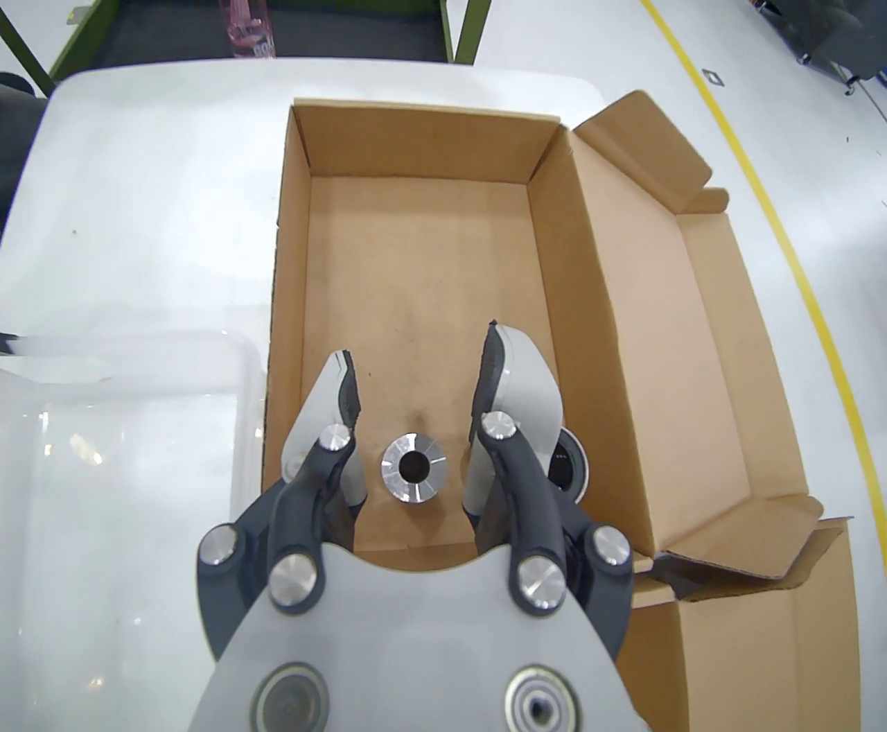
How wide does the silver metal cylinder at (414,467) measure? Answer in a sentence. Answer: The true width of the silver metal cylinder at (414,467) is 37 mm.
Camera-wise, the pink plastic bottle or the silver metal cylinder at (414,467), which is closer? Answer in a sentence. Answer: Between the pink plastic bottle and the silver metal cylinder at (414,467), the one more in the foreground is the silver metal cylinder.
